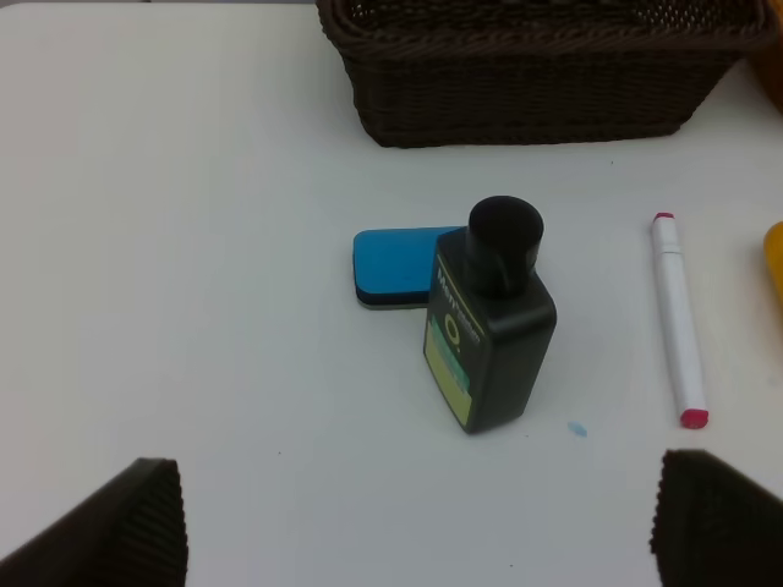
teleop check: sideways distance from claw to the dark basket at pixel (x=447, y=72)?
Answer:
29 mm right
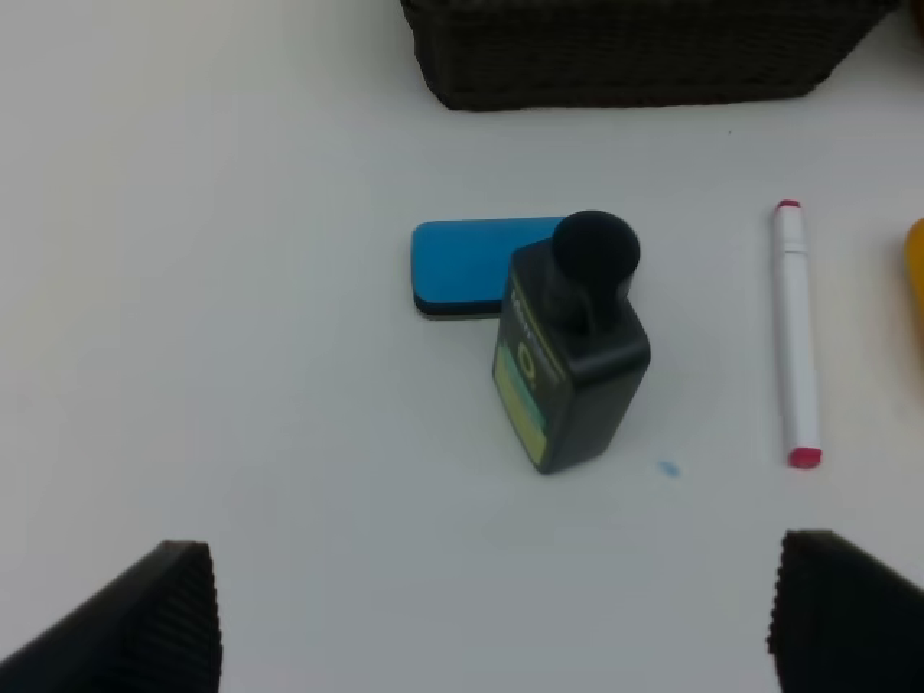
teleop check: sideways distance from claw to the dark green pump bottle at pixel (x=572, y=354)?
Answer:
35 mm right
